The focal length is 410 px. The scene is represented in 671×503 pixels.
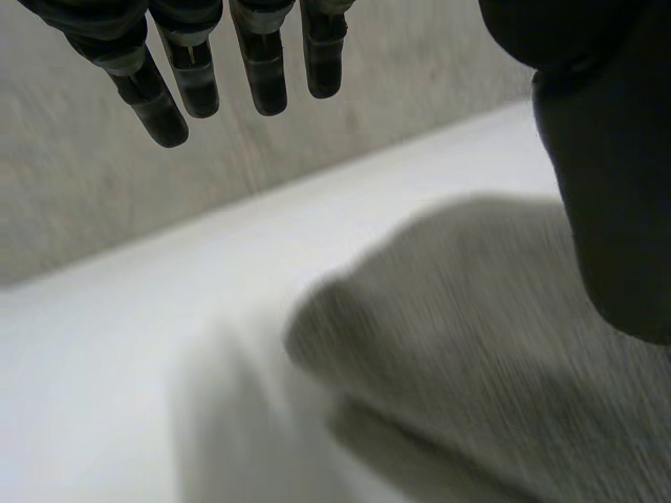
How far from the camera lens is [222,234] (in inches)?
21.91

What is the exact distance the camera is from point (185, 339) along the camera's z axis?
1.126 feet

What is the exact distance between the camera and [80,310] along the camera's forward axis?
434 millimetres

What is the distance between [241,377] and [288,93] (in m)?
0.536

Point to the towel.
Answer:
[493,335]

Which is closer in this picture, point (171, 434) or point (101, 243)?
point (171, 434)

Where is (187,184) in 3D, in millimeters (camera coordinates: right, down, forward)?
(-240, -113, 659)

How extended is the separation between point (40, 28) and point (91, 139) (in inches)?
5.66

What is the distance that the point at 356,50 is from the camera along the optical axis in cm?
72.1

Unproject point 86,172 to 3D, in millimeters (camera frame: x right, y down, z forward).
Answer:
(-363, -120, 593)

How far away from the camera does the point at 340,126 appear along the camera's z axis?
74.7 centimetres

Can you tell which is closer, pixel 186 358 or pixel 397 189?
pixel 186 358

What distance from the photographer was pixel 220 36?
62.2 centimetres

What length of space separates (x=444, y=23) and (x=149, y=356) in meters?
0.780

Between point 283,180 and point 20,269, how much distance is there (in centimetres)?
41.7

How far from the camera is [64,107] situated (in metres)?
0.562

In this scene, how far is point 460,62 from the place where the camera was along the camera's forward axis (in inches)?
32.34

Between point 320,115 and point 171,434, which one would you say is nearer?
point 171,434
